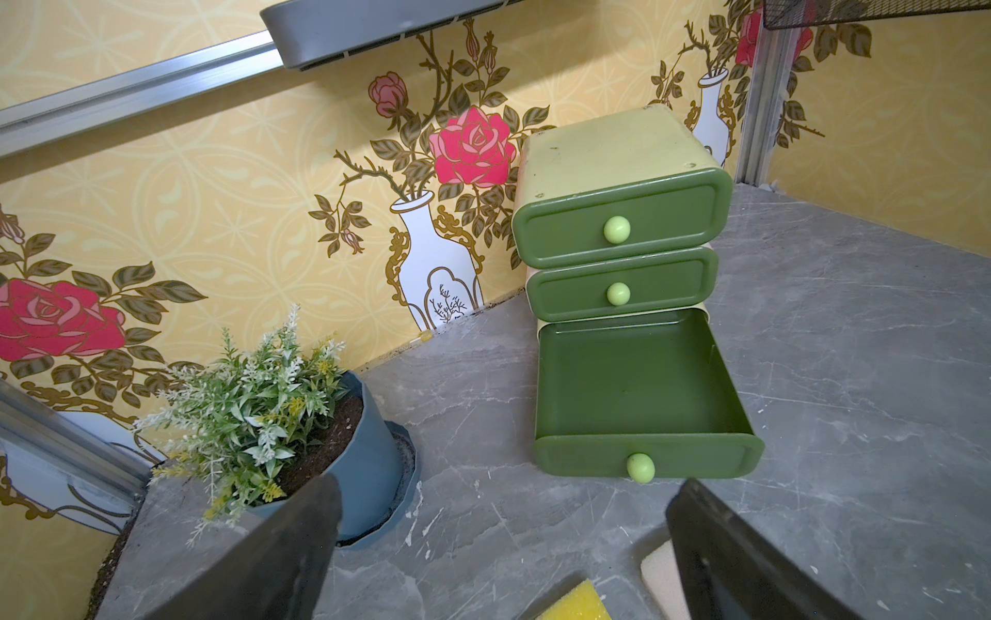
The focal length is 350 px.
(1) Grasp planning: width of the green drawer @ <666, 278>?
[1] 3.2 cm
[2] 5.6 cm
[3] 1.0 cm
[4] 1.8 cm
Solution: [2]
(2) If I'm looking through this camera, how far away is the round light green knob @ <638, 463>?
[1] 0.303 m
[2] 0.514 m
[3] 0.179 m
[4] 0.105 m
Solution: [1]
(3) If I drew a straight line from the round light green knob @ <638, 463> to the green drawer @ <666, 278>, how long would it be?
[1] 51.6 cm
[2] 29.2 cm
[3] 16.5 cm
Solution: [3]
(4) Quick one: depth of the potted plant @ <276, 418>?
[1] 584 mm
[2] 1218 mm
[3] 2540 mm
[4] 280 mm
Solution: [4]
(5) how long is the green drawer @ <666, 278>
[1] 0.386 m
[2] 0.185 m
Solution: [2]
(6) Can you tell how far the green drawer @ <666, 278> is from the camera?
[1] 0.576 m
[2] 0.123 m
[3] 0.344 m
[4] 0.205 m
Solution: [3]
